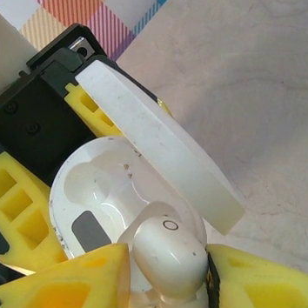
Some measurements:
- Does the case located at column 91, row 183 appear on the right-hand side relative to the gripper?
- No
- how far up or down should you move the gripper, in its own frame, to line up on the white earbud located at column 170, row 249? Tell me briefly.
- Jog 14 millimeters up.
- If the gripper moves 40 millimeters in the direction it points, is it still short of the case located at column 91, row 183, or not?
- No
